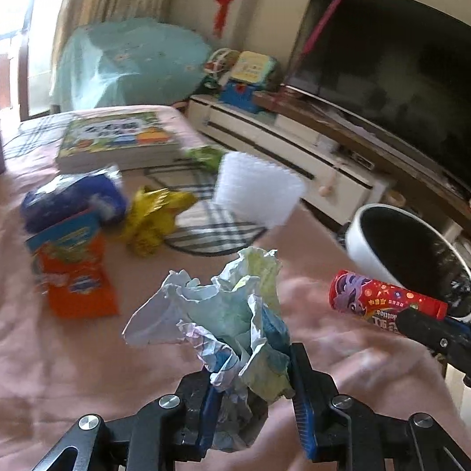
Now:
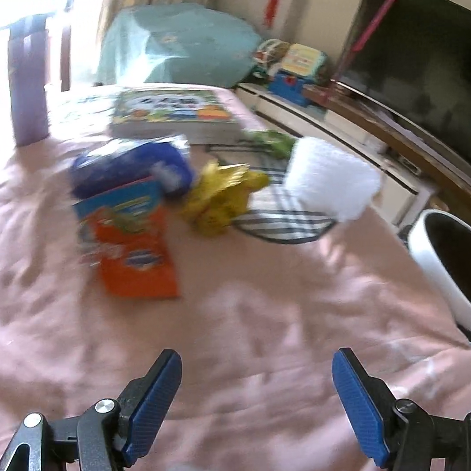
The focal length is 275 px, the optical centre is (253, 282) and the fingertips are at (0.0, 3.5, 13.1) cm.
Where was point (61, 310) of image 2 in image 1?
[22, 334]
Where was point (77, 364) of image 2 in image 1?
[38, 380]
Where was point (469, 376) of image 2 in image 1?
[413, 363]
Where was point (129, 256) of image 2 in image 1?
[73, 283]
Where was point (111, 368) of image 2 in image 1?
[64, 381]
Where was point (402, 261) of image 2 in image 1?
[332, 260]
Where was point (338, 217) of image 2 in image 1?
[267, 224]
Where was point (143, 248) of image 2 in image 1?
[84, 274]
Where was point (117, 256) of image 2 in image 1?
[62, 283]
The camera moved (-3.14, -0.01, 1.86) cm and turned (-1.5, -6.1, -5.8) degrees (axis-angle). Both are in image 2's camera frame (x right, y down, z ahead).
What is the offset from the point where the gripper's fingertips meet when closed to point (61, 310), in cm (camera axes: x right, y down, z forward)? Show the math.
In image 1: (22, 334)
Lens distortion: too large to triangulate
Depth: about 13.9 cm
Right of the camera: about -11.9 cm
Down from the camera: about 1.7 cm
Offset = (right, down, depth) - fingertips = (-11.9, 1.7, 13.9) - (0.0, 3.5, 13.1) = (-11.9, -1.8, 0.8) cm
Would the fingertips close on that exact spot? no
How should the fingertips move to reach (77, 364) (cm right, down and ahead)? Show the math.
In image 1: (38, 380)
Lens distortion: too large to triangulate
Depth: about 12.3 cm
Right of the camera: about -9.7 cm
Down from the camera: about 4.5 cm
Offset = (right, down, depth) - fingertips = (-9.7, 4.5, 12.3) - (0.0, 3.5, 13.1) = (-9.7, 1.0, -0.8) cm
Would the fingertips close on that exact spot? no
